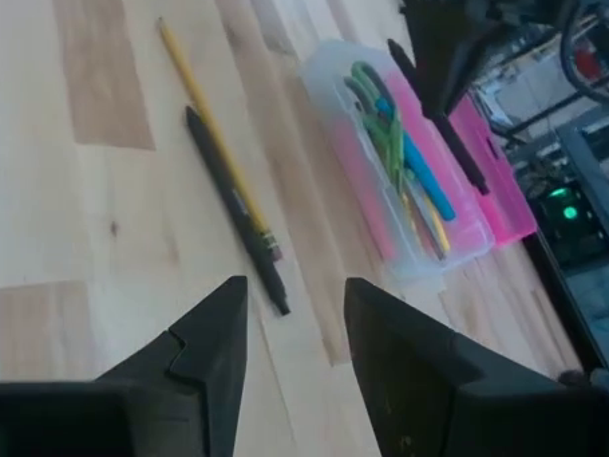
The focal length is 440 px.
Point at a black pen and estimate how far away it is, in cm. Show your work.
Location: (221, 176)
Edge pixels: (187, 107), (288, 313)
Size in pixels = √((288 - 187)² + (313 - 107)²) = 229 px
Actual size ≈ 14.7 cm
Depth = focal length × actual size / size in pixels = 440 × 14.7 / 229 = 28.2 cm
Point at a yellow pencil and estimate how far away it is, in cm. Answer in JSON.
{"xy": [170, 42], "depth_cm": 30.4}
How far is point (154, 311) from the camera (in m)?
0.22
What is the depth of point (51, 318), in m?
0.19
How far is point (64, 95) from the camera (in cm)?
23.7
